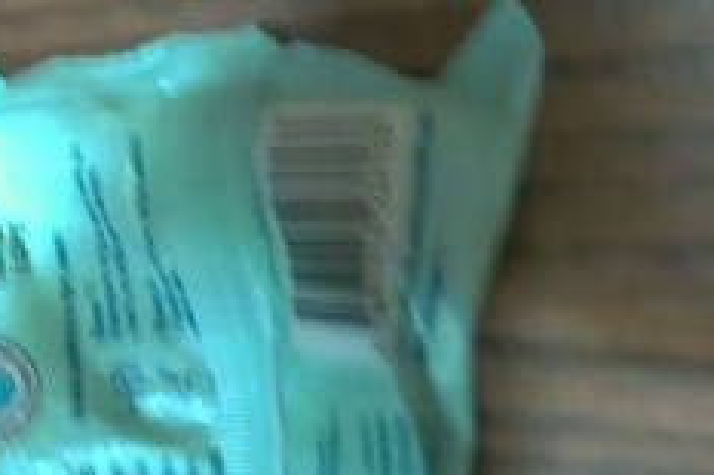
(1) Can you tell me if the mint-green packet is right or left of the white barcode label in this shot?
Solution: left
(2) Would a finger opening of 3 centimetres be wide enough for the white barcode label?
Solution: Yes
